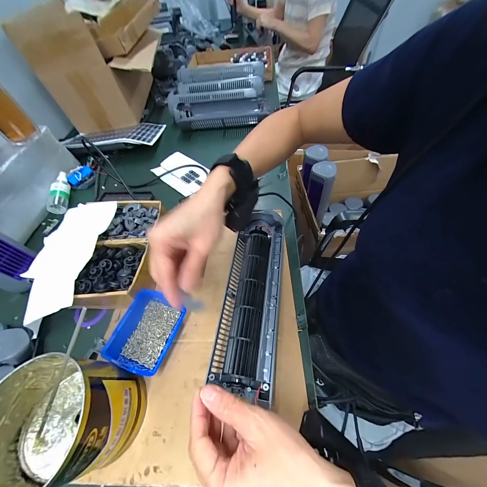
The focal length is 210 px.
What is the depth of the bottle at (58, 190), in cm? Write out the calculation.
Opposite edges: (63, 171), (55, 214)
True size ≈ 11.6 cm
Size in the image = √((63 − 55)² + (214 − 171)²) = 44 px
Distance from the camera = focal length × true size ÷ size in the image = 210 × 11.6 ÷ 44 = 55.4 cm
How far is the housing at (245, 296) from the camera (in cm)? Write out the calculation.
Opposite edges: (261, 209), (239, 397)
True size ≈ 30.2 cm
Size in the image = √((261 − 239)² + (397 − 209)²) = 189 px
Distance from the camera = focal length × true size ÷ size in the image = 210 × 30.2 ÷ 189 = 33.6 cm
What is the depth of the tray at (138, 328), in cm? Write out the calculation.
Opposite edges: (162, 294), (116, 366)
True size ≈ 13.7 cm
Size in the image = √((162 − 116)² + (366 − 294)²) = 85 px
Distance from the camera = focal length × true size ÷ size in the image = 210 × 13.7 ÷ 85 = 33.8 cm
